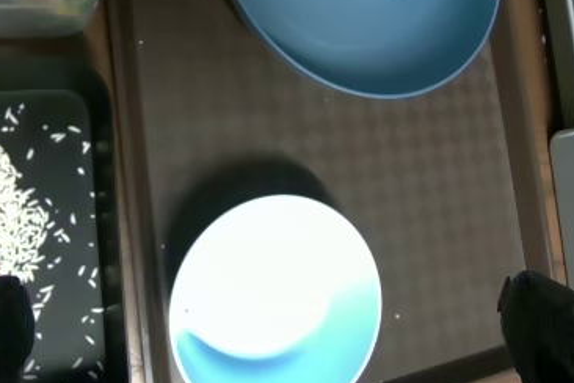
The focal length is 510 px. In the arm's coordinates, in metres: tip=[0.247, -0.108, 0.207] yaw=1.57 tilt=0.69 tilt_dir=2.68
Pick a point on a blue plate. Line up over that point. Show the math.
Blue plate: at (381, 43)
Where the gripper would land: (131, 232)
Offset right in the image ~ 0.166 m
Offset up in the image ~ 0.128 m
Image right, in the arm's axes = (cos(yaw), sin(yaw)) = (cos(1.57), sin(1.57)) = (0.001, 1.000)
Image up, in the arm's axes = (-sin(yaw), cos(yaw)) = (-1.000, 0.001)
Move = offset right * image right + offset up * image up = 0.166 * (0.001, 1.000) + 0.128 * (-1.000, 0.001) = (-0.128, 0.166) m
Target = tip + move = (0.247, -0.108) + (-0.128, 0.166) = (0.119, 0.058) m
Distance to move = sqrt((-0.128)**2 + 0.166**2) = 0.210 m
Lined up to begin with (within 0.02 m)? 0.210 >= 0.02, so no
